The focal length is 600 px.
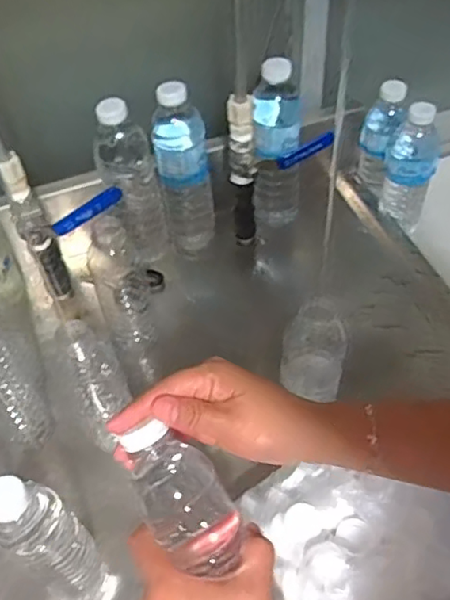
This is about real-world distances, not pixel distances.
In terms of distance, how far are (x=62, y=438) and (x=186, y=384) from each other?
29.1 centimetres

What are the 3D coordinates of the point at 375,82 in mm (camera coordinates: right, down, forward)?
(266, -377, 1107)

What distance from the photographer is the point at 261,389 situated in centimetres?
38.6

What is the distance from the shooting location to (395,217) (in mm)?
825

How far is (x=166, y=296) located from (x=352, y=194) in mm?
302

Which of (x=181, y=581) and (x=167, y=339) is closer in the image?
(x=181, y=581)

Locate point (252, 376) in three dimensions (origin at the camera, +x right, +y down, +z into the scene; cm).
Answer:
(1.8, 5.1, 38.9)

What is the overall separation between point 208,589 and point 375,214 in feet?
1.93

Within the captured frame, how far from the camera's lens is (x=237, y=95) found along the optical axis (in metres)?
0.65

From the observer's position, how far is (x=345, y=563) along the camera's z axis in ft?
1.42

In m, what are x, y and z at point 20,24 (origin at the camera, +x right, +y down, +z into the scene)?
(-0.282, -0.373, 0.867)

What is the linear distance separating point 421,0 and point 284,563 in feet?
2.93

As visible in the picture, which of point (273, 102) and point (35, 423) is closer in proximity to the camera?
point (35, 423)

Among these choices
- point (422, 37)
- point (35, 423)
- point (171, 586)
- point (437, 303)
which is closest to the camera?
point (171, 586)

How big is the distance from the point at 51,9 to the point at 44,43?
0.148 feet

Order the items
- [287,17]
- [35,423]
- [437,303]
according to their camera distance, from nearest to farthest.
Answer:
1. [35,423]
2. [437,303]
3. [287,17]

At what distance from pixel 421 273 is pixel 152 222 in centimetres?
34.4

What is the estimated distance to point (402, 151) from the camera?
806 millimetres

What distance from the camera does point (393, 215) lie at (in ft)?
2.70

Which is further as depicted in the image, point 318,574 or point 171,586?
point 318,574

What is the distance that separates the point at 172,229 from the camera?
30.23 inches

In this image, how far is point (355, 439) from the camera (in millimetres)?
391

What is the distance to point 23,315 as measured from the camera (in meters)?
0.73
